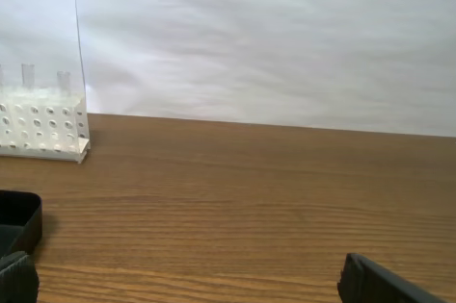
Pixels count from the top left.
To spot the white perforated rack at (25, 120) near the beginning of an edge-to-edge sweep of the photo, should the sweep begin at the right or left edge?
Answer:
Left.
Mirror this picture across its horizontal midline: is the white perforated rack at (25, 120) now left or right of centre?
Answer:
Left.
